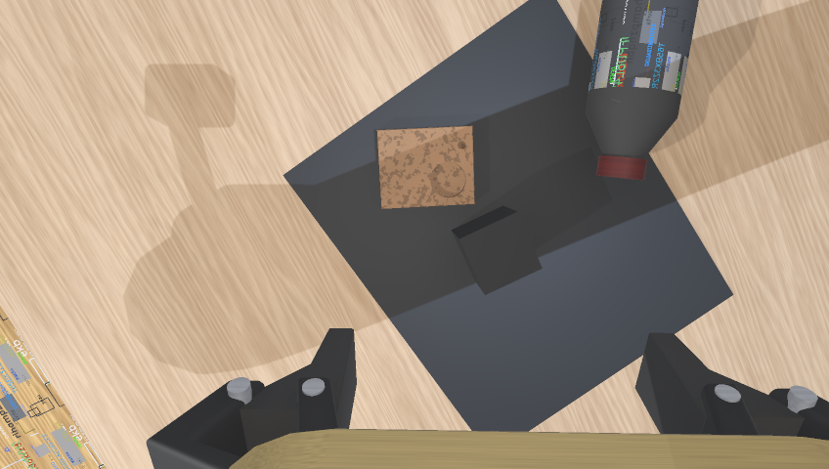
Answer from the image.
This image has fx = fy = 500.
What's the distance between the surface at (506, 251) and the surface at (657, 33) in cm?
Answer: 15.6
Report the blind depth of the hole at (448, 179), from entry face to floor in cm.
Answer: 0.3
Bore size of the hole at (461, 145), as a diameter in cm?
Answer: 0.6
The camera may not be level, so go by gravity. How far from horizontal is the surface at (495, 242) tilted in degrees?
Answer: 0
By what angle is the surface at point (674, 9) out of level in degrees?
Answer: 6
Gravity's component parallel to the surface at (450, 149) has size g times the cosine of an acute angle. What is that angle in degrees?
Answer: 90
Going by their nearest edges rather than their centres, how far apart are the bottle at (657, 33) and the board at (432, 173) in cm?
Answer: 7.5
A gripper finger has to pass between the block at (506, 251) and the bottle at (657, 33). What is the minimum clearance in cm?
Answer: 6.1
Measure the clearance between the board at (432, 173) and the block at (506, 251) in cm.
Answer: 1.1
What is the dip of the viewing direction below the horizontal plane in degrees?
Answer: 81
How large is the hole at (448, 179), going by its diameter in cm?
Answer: 2.5
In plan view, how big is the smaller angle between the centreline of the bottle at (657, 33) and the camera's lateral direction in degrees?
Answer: 84
